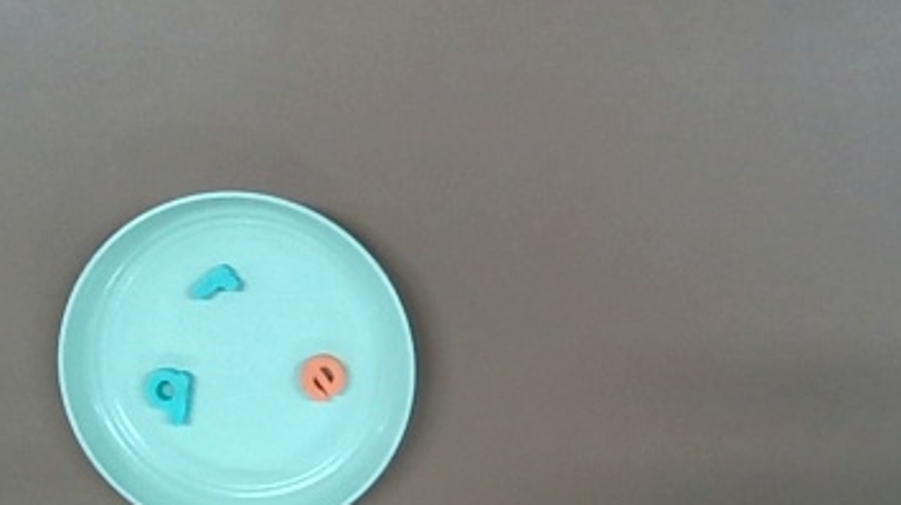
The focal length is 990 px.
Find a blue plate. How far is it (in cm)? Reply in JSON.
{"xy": [196, 318], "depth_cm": 56.2}
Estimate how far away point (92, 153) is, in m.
0.551
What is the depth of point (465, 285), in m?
0.563
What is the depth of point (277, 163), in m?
0.551
